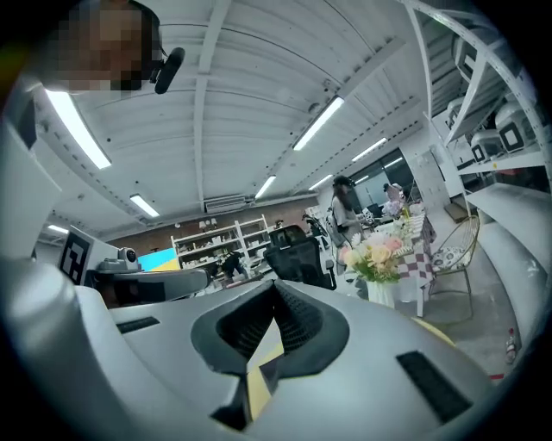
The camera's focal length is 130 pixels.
- Tell me by how much the spot at (391, 182) is farther from the camera than the spot at (192, 186). Give it in centimeters.
- It's 96 cm deeper.
- Tell me by how much the spot at (220, 220) is farther from the camera than the spot at (240, 171). Give it in centimeters.
- It's 103 cm deeper.
- Tell me by how much the spot at (156, 206) is farther from the camera than the spot at (237, 282). Give it in centimeters.
- It's 112 cm deeper.
- Work out how far the spot at (391, 182) is from the spot at (220, 220). Give it in centimeters.
- Around 622 cm, point to point.
- From this vantage point, how far off is the spot at (254, 179)? Give it in centimeters.
- The depth is 376 cm.
- From the spot at (254, 179), how far is the spot at (240, 171)? Give it in centimeters.
- roughly 69 cm
